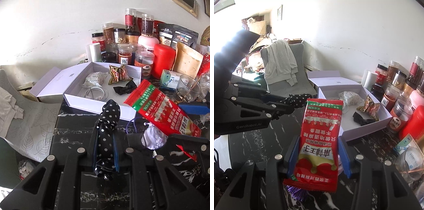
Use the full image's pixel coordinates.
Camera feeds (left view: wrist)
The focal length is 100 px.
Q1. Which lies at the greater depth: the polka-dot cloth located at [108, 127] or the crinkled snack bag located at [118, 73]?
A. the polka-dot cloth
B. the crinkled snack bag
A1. B

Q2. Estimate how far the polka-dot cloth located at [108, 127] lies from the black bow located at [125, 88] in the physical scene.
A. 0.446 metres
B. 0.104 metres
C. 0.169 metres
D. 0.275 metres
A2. D

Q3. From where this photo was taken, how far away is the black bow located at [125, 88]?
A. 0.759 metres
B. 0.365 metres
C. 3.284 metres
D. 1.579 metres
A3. B

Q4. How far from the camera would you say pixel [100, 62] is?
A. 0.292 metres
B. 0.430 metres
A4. B

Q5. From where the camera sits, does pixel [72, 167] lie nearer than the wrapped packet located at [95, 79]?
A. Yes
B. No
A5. A

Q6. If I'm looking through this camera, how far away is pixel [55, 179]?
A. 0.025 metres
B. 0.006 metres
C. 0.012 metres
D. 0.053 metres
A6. D

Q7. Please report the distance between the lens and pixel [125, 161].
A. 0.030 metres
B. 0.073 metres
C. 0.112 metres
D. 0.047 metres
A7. B

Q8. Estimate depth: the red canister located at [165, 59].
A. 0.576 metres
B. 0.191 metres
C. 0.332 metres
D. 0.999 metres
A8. C

